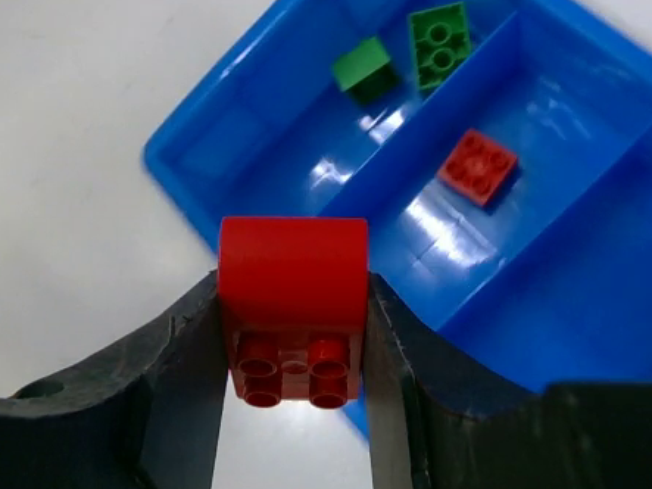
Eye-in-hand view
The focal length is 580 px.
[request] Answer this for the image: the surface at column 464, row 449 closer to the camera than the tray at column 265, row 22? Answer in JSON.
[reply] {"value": true}
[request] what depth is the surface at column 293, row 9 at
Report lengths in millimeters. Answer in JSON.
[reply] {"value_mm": 292}
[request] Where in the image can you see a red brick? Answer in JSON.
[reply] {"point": [293, 292]}
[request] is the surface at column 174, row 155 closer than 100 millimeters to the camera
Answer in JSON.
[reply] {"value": false}
